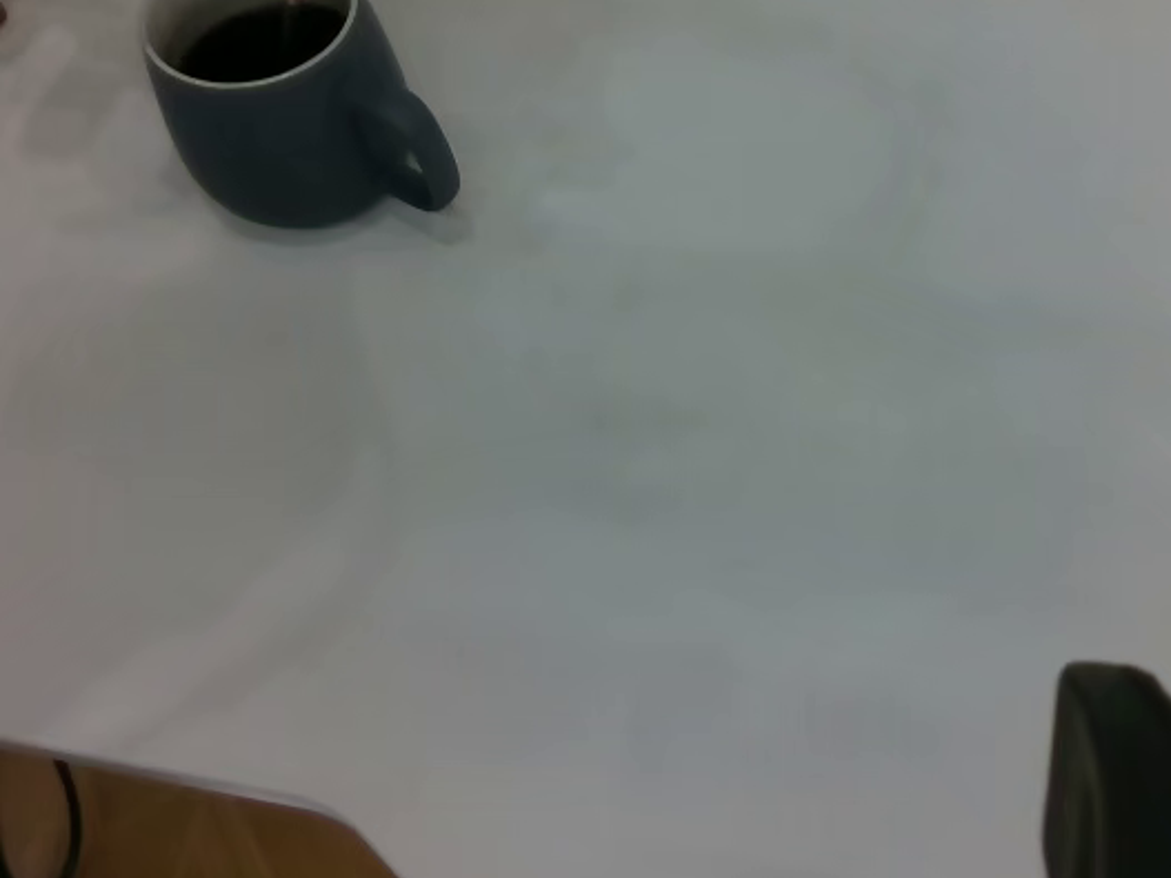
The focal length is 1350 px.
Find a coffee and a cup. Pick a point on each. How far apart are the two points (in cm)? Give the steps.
Coffee: at (258, 43), depth: about 57.2 cm
Cup: at (298, 147), depth: about 53.9 cm
Gap in the image plane: about 5.6 cm
Depth gap = 57.2 - 53.9 = 3.3 cm
Distance = sqrt(gap in the image plane^2 + depth gap^2) = sqrt(5.6^2 + 3.3^2) = 6.5 cm
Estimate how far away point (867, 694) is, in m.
0.478
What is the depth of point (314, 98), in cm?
52.1
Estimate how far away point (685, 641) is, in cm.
48.7
